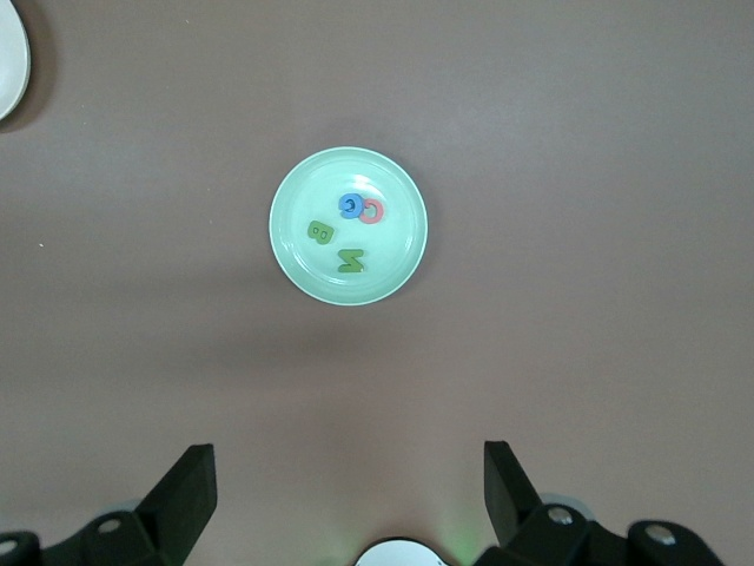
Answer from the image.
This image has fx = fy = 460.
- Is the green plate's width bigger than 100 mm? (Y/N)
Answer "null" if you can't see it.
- Y
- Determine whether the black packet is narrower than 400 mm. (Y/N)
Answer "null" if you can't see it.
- null
